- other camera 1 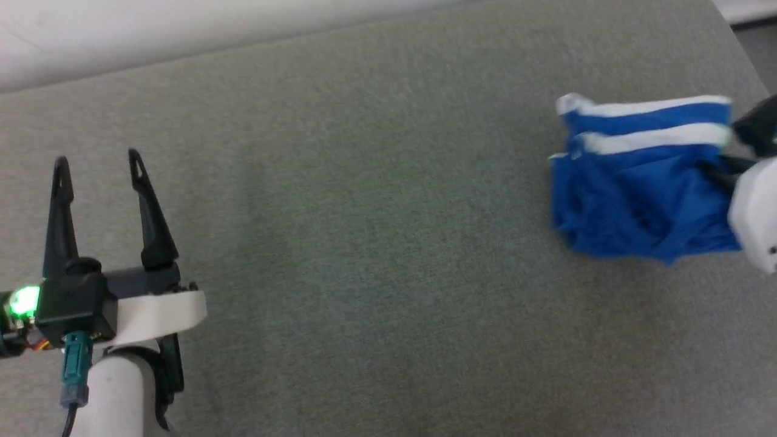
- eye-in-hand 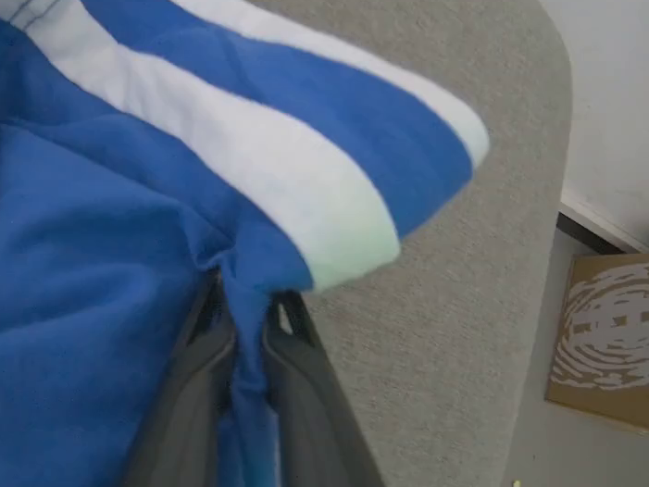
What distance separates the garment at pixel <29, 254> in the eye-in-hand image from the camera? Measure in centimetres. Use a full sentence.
Measured from the camera, the garment at pixel <29, 254> in the eye-in-hand image is 10.3 centimeters away.
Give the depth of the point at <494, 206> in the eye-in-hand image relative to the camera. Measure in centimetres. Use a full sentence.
The camera's distance to the point at <494, 206> in the eye-in-hand image comes out to 26.4 centimeters.
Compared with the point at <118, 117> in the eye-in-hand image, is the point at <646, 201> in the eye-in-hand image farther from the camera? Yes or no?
Yes.
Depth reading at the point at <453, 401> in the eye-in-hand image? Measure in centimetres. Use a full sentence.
The point at <453, 401> in the eye-in-hand image appears at a camera distance of 23.8 centimeters.
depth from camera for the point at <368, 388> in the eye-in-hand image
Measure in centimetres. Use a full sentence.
Relative to the camera, the point at <368, 388> in the eye-in-hand image sits at a depth of 21.1 centimeters.
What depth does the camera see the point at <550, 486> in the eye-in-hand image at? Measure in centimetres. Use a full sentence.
The point at <550, 486> in the eye-in-hand image is at a depth of 73.2 centimeters.
